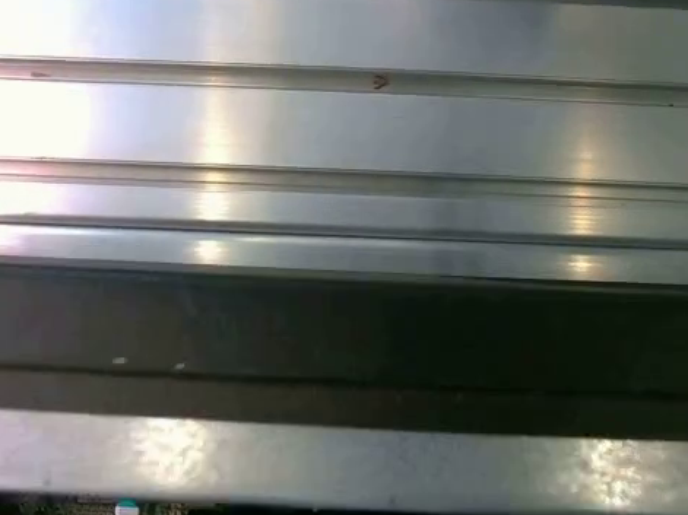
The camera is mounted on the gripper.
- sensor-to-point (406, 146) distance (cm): 22.5
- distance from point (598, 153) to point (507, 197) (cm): 4.0
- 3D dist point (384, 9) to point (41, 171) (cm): 14.9
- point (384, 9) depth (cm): 22.3
